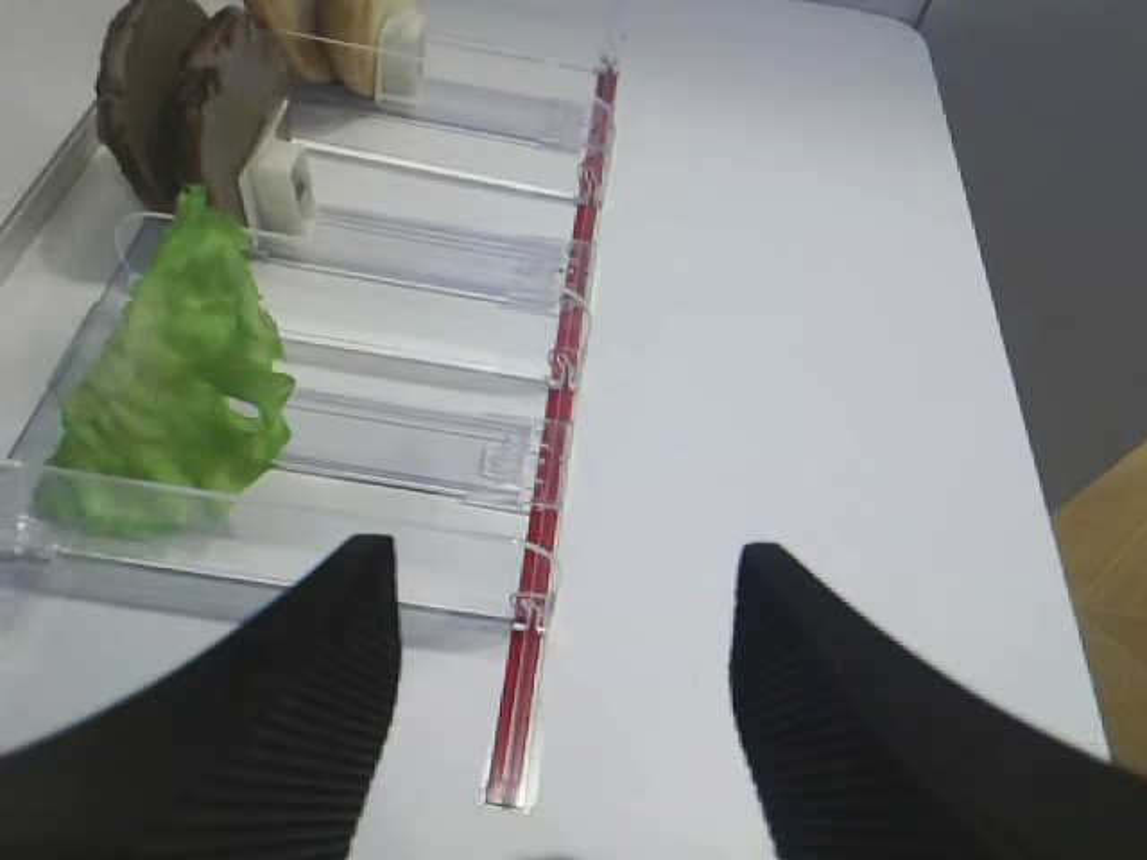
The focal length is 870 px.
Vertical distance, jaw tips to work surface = 7.0 inches
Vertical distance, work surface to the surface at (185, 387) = 2.2 inches
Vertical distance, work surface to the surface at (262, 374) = 2.7 inches
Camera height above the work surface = 11.4 inches
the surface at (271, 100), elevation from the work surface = 2.2 inches
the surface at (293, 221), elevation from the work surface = 0.7 inches
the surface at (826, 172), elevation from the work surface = 0.0 inches
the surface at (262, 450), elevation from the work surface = 1.8 inches
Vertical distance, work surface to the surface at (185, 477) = 1.1 inches
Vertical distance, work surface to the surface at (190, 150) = 2.8 inches
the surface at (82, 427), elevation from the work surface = 1.4 inches
